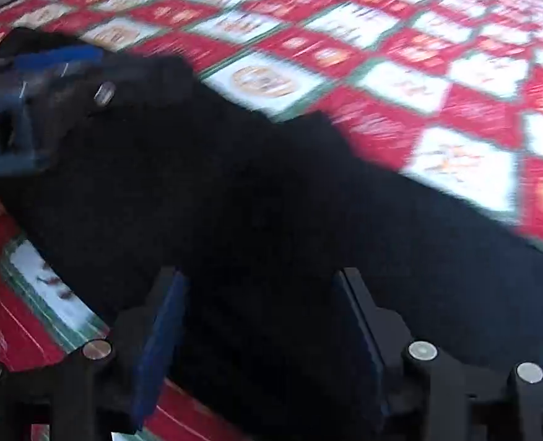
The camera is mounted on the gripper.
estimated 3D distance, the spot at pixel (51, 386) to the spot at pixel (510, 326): 18.0 cm.
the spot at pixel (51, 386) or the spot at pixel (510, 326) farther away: The spot at pixel (510, 326).
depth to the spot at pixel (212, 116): 23.6 cm.
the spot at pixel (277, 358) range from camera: 15.1 cm.
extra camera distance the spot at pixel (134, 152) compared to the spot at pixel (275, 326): 6.2 cm.
